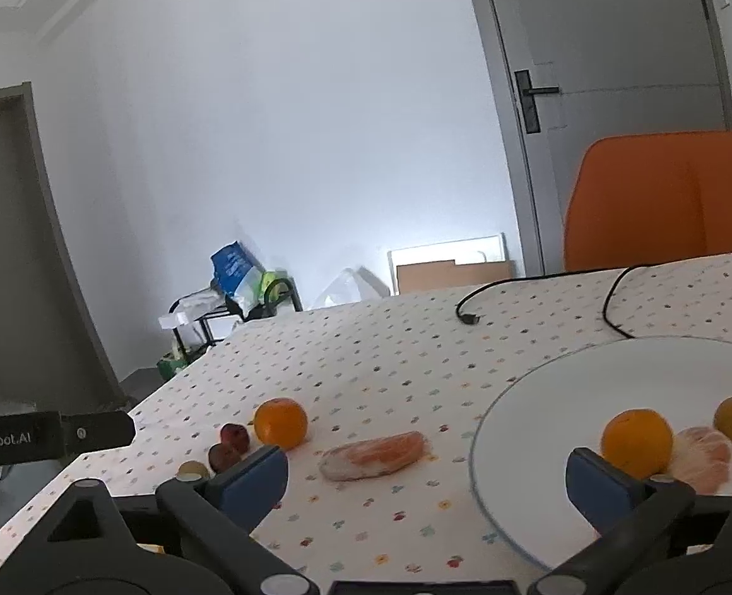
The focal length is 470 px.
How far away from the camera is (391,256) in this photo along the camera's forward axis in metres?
1.878

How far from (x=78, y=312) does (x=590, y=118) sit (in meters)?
2.746

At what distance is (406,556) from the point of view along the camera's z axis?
8.30 inches

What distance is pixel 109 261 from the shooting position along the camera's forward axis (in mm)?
2450

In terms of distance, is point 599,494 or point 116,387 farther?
point 116,387

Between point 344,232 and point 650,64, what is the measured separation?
1351 millimetres

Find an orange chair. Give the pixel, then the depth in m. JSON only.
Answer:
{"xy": [701, 199], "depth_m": 0.601}

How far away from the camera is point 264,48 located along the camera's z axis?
175.6 cm

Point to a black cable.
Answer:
[470, 319]

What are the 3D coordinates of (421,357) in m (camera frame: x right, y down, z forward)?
(0.051, 0.055, 0.426)

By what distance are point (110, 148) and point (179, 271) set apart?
2.648 feet

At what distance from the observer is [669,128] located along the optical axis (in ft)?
4.355

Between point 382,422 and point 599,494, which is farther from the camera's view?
point 382,422

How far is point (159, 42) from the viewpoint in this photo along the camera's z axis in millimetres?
1895

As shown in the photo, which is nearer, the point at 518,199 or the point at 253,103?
the point at 518,199

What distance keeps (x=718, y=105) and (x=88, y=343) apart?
3271 mm

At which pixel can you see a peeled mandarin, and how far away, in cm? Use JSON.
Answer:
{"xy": [706, 457], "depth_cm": 17.7}

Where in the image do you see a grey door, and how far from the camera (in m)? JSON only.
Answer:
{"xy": [607, 48], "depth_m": 1.317}

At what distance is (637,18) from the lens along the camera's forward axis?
1.234 meters

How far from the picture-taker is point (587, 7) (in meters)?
1.289

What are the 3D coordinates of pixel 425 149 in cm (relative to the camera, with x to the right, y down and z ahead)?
(21.1, -55.4, 169.6)
